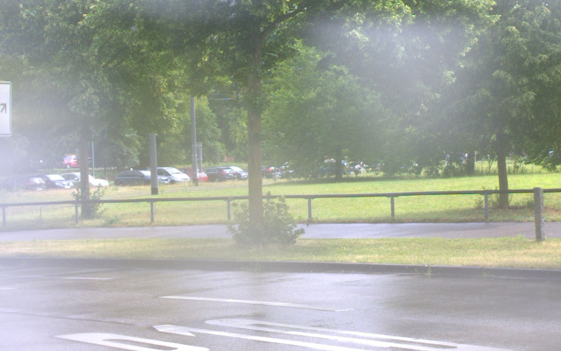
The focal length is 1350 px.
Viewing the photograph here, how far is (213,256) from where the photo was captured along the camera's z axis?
22677mm

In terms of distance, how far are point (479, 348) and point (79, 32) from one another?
82.6ft

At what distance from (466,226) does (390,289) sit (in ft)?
38.2

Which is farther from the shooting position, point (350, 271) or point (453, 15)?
point (453, 15)

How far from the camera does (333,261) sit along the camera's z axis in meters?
20.8

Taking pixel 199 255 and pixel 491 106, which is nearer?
pixel 199 255

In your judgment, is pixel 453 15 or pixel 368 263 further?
pixel 453 15

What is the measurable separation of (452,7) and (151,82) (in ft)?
49.9

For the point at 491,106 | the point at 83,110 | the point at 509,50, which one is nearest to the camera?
the point at 491,106

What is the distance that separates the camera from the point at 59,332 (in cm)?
1266

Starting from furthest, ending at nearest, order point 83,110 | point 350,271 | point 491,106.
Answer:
point 83,110 → point 491,106 → point 350,271

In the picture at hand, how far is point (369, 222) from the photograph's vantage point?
30828 millimetres

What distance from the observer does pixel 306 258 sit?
21461 millimetres

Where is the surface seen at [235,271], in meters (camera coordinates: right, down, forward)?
(-0.72, 1.54, 21.67)

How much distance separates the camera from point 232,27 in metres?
24.9

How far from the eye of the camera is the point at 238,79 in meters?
26.9

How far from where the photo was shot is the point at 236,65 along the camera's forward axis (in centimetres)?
2669

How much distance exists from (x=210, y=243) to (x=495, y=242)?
6.12 m

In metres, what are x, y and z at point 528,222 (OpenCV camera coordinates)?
(5.21, 0.97, 28.34)

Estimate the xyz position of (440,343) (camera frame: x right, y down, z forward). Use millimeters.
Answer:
(1384, 1441, 11653)

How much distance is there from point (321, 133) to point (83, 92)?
110ft

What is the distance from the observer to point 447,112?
3043cm

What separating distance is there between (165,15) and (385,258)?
6.71m
